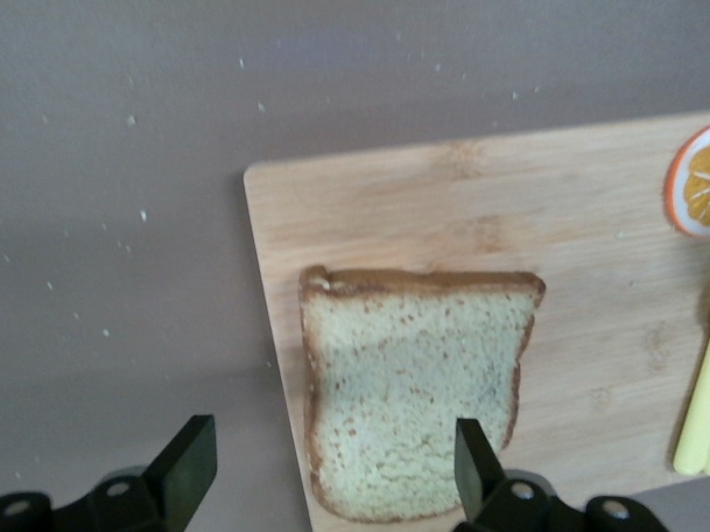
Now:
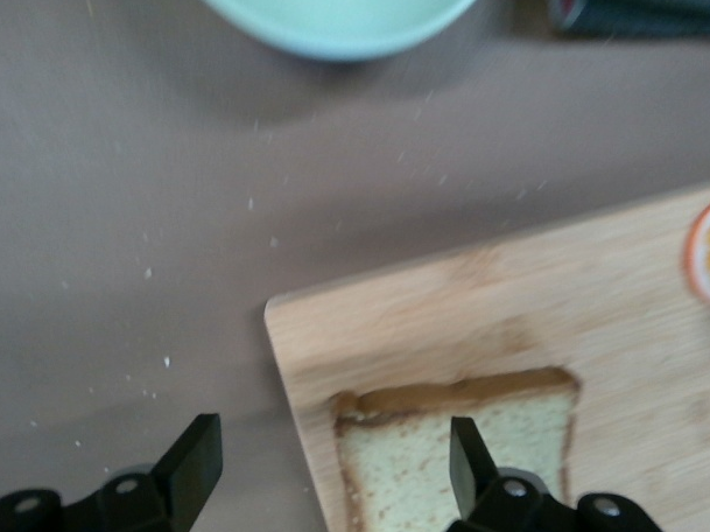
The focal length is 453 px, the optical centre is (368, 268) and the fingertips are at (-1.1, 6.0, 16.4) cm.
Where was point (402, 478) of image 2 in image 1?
[361, 353]
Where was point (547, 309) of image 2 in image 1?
[523, 213]
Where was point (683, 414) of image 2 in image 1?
[639, 340]
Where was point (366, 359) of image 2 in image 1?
[340, 236]
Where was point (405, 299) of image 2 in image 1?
[384, 180]
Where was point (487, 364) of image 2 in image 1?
[459, 260]
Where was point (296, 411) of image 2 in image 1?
[266, 278]
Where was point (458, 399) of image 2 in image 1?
[424, 284]
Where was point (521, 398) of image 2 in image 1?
[485, 291]
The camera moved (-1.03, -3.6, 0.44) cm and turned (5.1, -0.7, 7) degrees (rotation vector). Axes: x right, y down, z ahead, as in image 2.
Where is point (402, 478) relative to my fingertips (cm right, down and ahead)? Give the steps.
Match in image 1: (361, 353)
Lens distortion: small
With the camera's turn undone = (361, 353) rotated by (-5.1, 0.7, -7) degrees = (380, 395)
Shift in y = 395 - 478 = -83 px
Pixels from centre = 395 - 268 = 127 px
Depth = (focal length · move down - pixels from centre · move ahead) / shift = (453 · (-3.6) - 127 · 0.44) / (-83) = (-1630.8 - 55.88) / (-83) = -1686.68 / (-83) = 20.3 cm
Right of the camera = (x - centre x) · depth / focal length = (402 - 368) · 20.3 / 453 = 1.5 cm
Down from the camera = (y - centre y) · depth / focal length = (478 - 268) · 20.3 / 453 = 9.4 cm
Offset = (right, down, depth) - fingertips = (1.5, 9.4, 20.3) - (-1.1, 6.0, 16.4) = (2.6, 3.4, 3.9) cm
If I closed now, would that point be between the fingertips? no
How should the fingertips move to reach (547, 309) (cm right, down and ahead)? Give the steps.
Match in image 1: (523, 213)
Lens distortion: small
With the camera's turn undone = (523, 213) rotated by (-5.1, 0.7, -7) degrees = (522, 235)
Shift in y = 235 - 309 = -74 px
Pixels from centre = 235 - 268 = -33 px
Depth = (focal length · move down - pixels from centre · move ahead) / shift = (453 · (-3.6) - (-33) · 0.44) / (-74) = (-1630.8 - (-14.52)) / (-74) = -1616.28 / (-74) = 21.8 cm
Right of the camera = (x - centre x) · depth / focal length = (547 - 368) · 21.8 / 453 = 8.6 cm
Down from the camera = (y - centre y) · depth / focal length = (309 - 268) · 21.8 / 453 = 2.0 cm
Offset = (right, down, depth) - fingertips = (8.6, 2.0, 21.8) - (-1.1, 6.0, 16.4) = (9.7, -4.0, 5.4) cm
If I closed now, would that point be between the fingertips? no
